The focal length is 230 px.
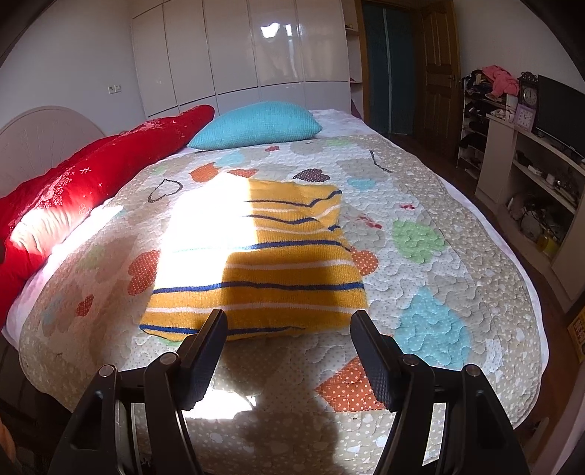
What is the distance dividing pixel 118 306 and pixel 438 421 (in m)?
0.384

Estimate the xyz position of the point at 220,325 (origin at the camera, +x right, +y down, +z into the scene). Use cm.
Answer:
(-3.5, 4.2, 10.2)

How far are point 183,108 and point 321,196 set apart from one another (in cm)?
240.2

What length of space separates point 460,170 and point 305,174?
7.343 ft

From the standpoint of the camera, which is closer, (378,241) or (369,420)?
(369,420)

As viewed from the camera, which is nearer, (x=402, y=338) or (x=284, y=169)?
(x=402, y=338)

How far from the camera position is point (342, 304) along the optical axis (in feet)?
0.568

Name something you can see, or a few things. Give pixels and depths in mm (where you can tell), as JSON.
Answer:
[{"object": "heart-patterned quilt", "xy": [422, 264], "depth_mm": 244}, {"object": "dark screen", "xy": [563, 116]}]

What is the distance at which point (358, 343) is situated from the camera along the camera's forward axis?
9.4cm

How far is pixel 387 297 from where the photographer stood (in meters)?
0.215

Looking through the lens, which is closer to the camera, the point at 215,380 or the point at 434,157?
the point at 215,380

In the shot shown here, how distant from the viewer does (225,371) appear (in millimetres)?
174

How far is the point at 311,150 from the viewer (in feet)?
1.899

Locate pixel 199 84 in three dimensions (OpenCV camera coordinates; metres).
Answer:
(-0.917, -1.554, 1.783)

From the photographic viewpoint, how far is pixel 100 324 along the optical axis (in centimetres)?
20.7

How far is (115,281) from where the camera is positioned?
0.274 metres

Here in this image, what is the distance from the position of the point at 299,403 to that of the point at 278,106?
78.6 centimetres

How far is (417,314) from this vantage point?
19.6 cm
